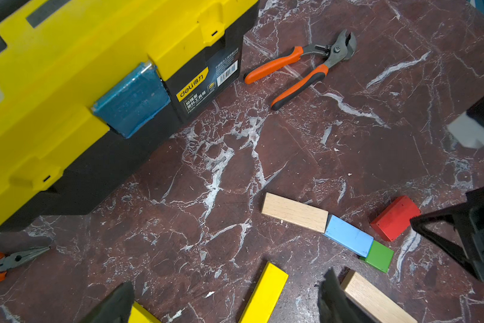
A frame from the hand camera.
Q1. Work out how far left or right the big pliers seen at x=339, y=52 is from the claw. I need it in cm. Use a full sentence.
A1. Centering the tool tip on the big pliers seen at x=339, y=52 calls for a sideways translation of 19 cm to the right.

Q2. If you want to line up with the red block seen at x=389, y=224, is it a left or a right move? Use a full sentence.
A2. To center on the red block seen at x=389, y=224, the arm must translate right.

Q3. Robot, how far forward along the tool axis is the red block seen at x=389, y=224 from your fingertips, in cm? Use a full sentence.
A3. In the gripper's forward direction, the gap from the tips to the red block seen at x=389, y=224 measures 16 cm.

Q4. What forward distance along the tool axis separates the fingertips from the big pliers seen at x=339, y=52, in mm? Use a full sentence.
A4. Moving straight along its axis, the tool tip reaches the level of the big pliers seen at x=339, y=52 after 325 mm.

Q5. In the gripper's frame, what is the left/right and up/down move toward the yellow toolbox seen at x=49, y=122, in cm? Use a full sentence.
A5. The in-plane displacement from the gripper axis to the yellow toolbox seen at x=49, y=122 amounts to 14 cm to the left and 5 cm up.

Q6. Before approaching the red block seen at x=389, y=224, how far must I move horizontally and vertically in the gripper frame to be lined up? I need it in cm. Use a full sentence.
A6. To center the red block seen at x=389, y=224 on the tool axis, the gripper moves 23 cm to the right and 9 cm down.

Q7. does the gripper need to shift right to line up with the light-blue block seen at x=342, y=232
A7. Yes.

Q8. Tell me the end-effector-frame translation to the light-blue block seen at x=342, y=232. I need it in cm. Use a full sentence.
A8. The hand-frame displacement from the fingertips to the light-blue block seen at x=342, y=232 is 16 cm to the right, 10 cm down and 15 cm forward.

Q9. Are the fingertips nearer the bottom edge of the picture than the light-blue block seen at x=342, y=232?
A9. Yes.

